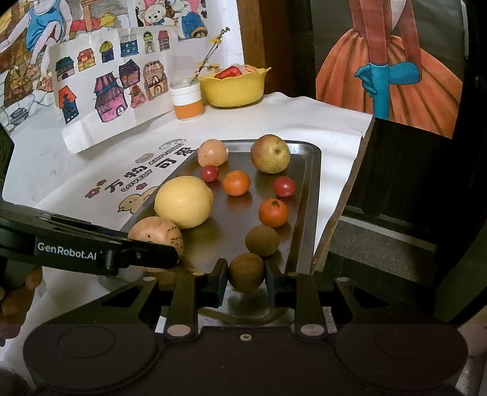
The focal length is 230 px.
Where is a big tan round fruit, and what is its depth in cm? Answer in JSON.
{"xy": [269, 151], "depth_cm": 27.5}
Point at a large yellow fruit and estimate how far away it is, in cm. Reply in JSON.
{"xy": [183, 199], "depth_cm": 21.2}
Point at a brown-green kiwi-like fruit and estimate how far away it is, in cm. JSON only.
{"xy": [262, 238], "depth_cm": 18.0}
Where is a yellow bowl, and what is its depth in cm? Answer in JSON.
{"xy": [242, 90], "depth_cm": 54.9}
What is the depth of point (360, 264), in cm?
89.9
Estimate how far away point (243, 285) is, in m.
0.13
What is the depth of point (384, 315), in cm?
5.6
